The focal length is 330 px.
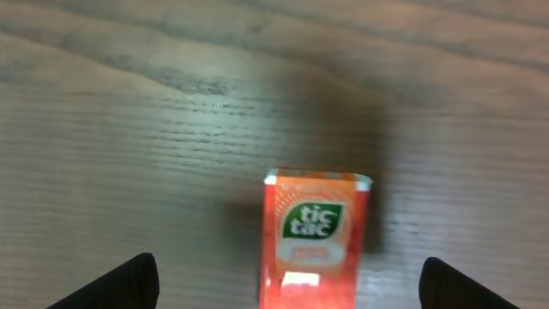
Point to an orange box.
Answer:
(314, 251)

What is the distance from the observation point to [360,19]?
0.124 metres

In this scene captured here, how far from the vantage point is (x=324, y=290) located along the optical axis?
0.409 ft

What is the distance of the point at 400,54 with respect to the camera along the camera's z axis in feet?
0.411

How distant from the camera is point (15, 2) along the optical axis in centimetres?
12.6

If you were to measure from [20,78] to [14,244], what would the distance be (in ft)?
0.228

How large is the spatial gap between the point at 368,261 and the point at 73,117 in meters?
0.134

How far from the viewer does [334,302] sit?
4.96 inches

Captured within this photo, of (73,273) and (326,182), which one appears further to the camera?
(73,273)

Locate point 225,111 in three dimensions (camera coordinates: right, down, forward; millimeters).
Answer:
(-19, -17, 130)

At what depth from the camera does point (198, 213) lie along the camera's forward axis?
136mm

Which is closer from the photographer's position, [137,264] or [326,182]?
[137,264]

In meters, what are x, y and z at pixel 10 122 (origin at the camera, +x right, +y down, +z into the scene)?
(-0.106, -0.013, 0.133)

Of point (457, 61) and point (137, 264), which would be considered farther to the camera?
point (457, 61)

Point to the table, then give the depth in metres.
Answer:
(116, 124), 0.132 metres

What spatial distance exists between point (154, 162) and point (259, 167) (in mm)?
43

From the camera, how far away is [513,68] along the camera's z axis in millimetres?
124

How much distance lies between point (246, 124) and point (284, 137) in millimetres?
16

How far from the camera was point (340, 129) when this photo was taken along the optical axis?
13.0cm
